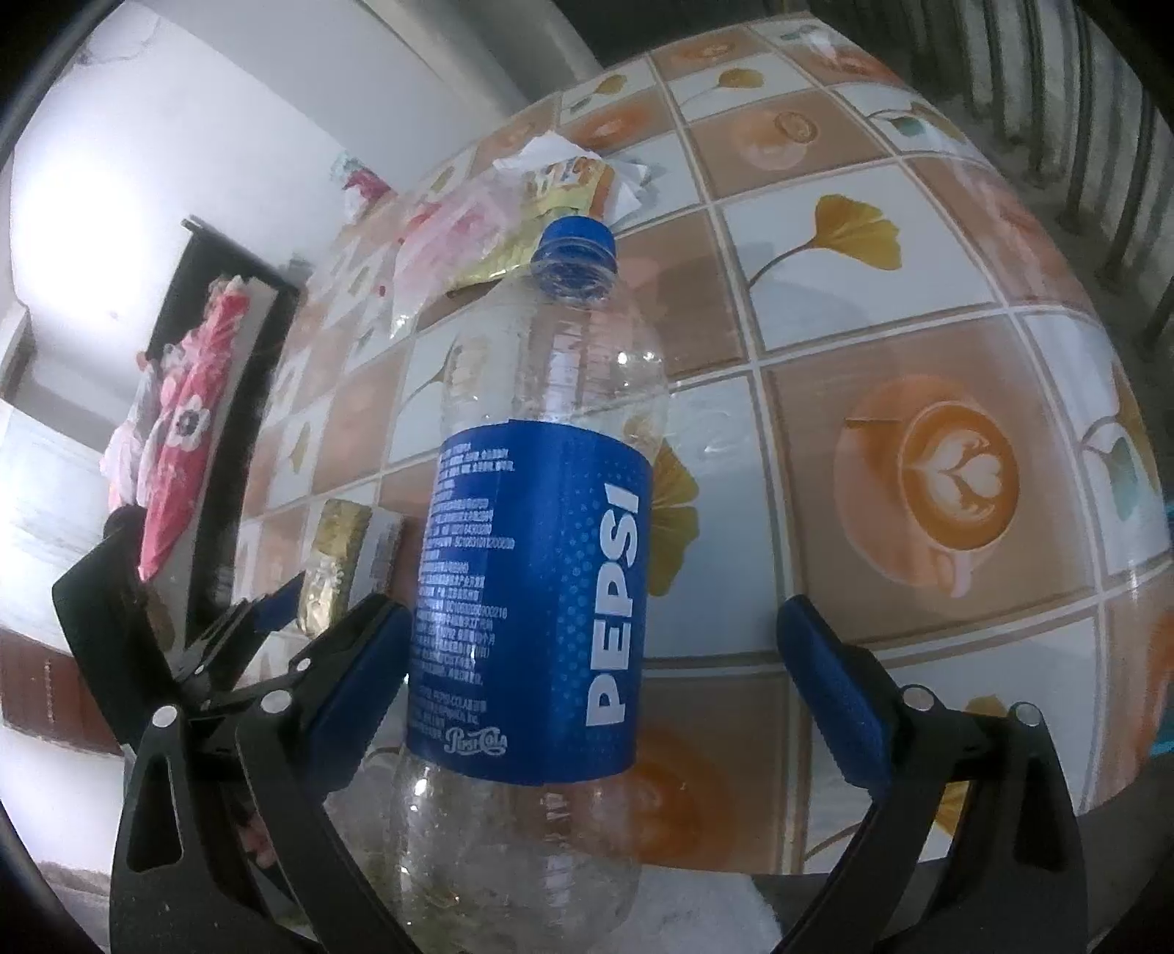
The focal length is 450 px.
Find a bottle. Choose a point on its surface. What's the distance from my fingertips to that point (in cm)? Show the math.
Where the fingertips would meet: at (598, 607), depth ≈ 12.9 cm
Bottle: at (527, 643), depth ≈ 7.7 cm
Forward = object depth − fingertip depth = 7.7 − 12.9 = -5.2 cm
Right of the fingertips ≈ -1.3 cm
Down from the fingertips ≈ -0.8 cm
Distance = √(forward² + right² + down²) = √((-5.2)² + (-1.3)² + (-0.8)²) = 5.4 cm
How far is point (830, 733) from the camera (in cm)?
6.7
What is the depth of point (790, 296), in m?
0.122
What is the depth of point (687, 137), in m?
0.177
